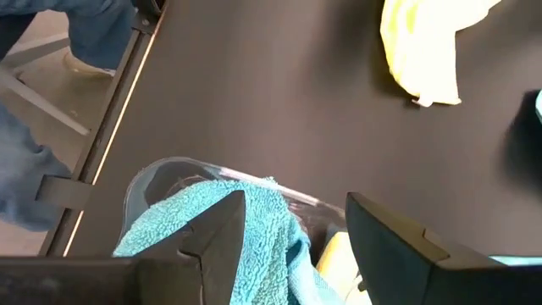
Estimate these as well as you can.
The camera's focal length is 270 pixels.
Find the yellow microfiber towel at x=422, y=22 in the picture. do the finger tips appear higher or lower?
lower
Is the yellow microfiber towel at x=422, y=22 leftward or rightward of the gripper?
right
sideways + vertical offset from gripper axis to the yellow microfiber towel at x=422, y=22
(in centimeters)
right by 16.8 cm / up by 9.0 cm
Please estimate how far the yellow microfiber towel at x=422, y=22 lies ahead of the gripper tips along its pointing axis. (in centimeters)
26.5 cm
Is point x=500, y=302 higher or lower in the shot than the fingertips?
lower
